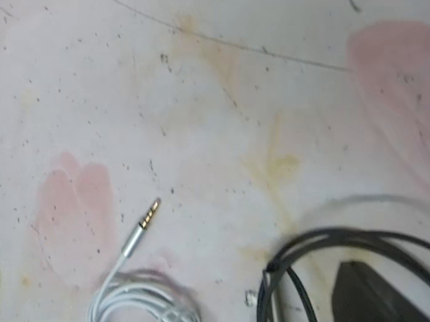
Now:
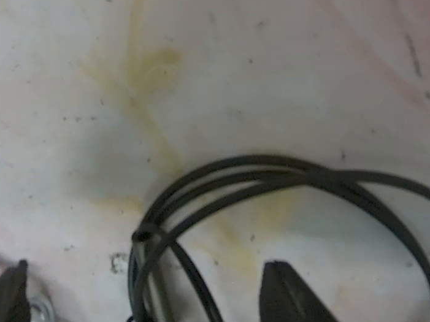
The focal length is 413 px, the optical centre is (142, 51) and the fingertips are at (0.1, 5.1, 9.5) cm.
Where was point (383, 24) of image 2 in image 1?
[418, 156]
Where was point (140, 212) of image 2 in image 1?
[267, 260]
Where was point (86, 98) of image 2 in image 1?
[240, 179]
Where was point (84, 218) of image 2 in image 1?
[231, 259]
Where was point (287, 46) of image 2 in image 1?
[361, 162]
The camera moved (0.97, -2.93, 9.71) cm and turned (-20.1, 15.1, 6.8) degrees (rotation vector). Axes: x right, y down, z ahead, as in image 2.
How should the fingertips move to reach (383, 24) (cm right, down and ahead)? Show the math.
Match in image 1: (418, 156)
Lens distortion: small
Corrected for the turn = (418, 156) rotated by (20.1, -15.1, -6.8) degrees = (279, -18)
Shift in x = 279 − 383 = -104 px
Pixels from centre = 279 − 142 = 137 px
Depth = (focal length × move right − pixels from centre × move ahead) / shift = (413 × 0.97 − 137 × 9.71) / (-104) = (400.61 − 1330.27) / (-104) = -929.66 / (-104) = 8.9 cm
Right of the camera = (x − centre x) × depth / focal length = (383 − 142) × 8.9 / 413 = 5.2 cm
Down from the camera = (y − centre y) × depth / focal length = (24 − 51) × 8.9 / 413 = -0.6 cm
Offset = (right, down, depth) − fingertips = (5.2, -0.6, 8.9) − (0.1, 5.1, 9.5) = (5.1, -5.7, -0.6) cm
Between the fingers? no
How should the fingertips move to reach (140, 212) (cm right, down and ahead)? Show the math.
Match in image 1: (267, 260)
Lens distortion: small, but non-square pixels can throw off triangulation
Depth by eye ≈ 11.6 cm
Right of the camera ≈ -0.1 cm
Down from the camera ≈ 4.2 cm
Offset = (right, down, depth) − fingertips = (-0.1, 4.2, 11.6) − (0.1, 5.1, 9.5) = (-0.2, -0.9, 2.1) cm
Between the fingers? no
